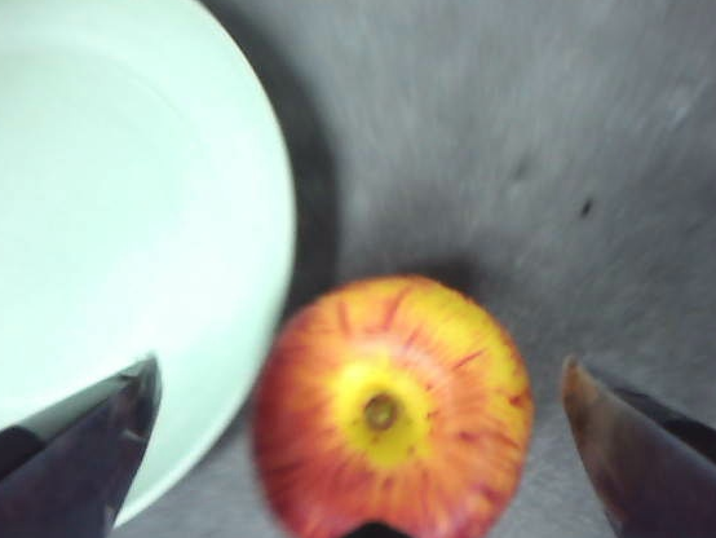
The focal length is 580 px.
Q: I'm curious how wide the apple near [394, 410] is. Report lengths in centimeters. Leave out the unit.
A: 6.3
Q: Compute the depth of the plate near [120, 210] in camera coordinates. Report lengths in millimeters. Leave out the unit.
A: 204
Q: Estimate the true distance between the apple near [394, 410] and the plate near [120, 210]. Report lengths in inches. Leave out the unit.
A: 5.1
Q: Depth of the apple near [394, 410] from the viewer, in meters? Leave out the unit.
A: 0.129
